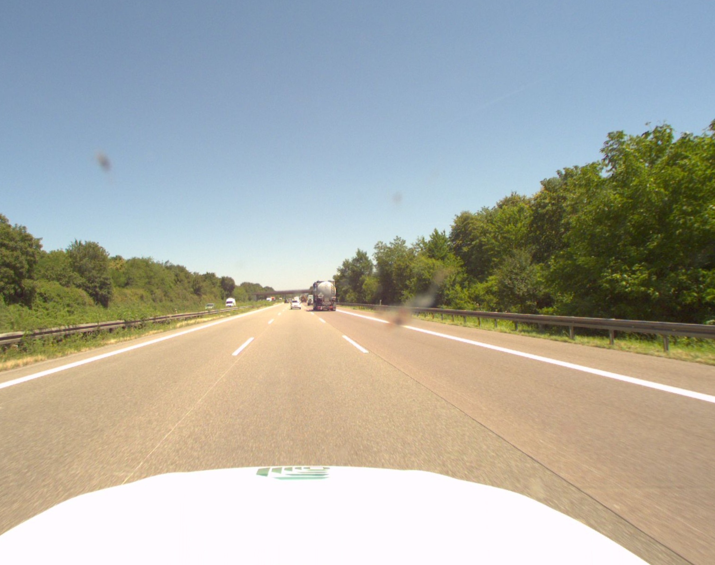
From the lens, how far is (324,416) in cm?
573

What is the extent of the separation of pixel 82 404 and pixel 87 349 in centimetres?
955

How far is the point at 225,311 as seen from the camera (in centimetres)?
4920

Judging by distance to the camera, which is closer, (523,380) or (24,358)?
(523,380)

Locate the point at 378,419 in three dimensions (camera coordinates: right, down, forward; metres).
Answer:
(0.20, 1.69, 5.71)

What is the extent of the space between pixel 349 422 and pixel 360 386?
240 centimetres

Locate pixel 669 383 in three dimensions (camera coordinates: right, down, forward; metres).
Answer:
(5.04, 1.67, 8.42)

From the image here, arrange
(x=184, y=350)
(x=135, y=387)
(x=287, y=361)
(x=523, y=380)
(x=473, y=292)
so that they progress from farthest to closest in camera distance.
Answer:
(x=473, y=292) → (x=184, y=350) → (x=287, y=361) → (x=523, y=380) → (x=135, y=387)

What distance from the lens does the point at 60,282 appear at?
61.6 meters

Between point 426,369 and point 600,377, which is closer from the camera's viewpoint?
point 600,377

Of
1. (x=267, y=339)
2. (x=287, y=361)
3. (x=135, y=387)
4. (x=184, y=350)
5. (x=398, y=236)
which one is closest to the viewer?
(x=135, y=387)

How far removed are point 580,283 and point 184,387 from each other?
18.3 m

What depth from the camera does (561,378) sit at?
891 cm

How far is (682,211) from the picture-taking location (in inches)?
679

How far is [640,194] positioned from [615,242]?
72.9 inches

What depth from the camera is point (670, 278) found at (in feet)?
56.4

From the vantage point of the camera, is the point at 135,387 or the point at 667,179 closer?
the point at 135,387

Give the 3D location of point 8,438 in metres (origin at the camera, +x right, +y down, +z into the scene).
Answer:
(-3.96, 1.74, 4.52)

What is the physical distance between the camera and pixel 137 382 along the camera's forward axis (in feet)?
26.0

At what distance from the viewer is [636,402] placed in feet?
23.0

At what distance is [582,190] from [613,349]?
11540 millimetres

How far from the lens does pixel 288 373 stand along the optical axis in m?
9.13

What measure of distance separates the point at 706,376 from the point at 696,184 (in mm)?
11332
